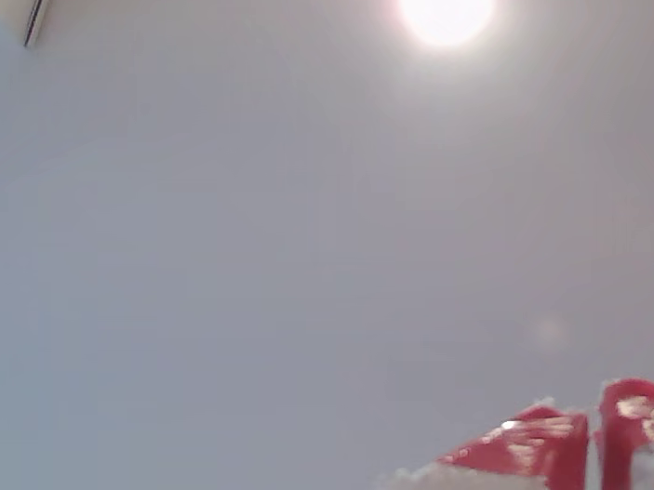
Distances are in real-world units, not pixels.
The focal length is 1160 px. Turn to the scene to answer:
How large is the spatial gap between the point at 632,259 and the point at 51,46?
456mm

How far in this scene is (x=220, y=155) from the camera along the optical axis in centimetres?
81.3

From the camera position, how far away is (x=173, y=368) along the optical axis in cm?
79.2

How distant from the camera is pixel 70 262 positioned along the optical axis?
2.654 feet

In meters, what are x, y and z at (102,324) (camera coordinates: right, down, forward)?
(-0.162, 0.057, 0.801)

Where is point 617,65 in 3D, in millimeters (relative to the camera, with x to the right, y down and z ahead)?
(208, -130, 805)

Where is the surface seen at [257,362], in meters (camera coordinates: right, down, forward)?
(-0.049, 0.081, 0.789)

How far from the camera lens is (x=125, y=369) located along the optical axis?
794mm

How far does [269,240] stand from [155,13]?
0.193 meters

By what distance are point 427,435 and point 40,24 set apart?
0.420 metres

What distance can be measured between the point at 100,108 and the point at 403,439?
0.323 metres

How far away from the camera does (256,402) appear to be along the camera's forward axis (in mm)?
784

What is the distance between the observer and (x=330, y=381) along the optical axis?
0.782m

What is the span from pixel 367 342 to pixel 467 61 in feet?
0.697

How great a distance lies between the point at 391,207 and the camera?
79.9 centimetres

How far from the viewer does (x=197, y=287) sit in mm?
799

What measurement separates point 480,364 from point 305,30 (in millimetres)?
270

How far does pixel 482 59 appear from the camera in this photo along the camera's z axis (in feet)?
2.663
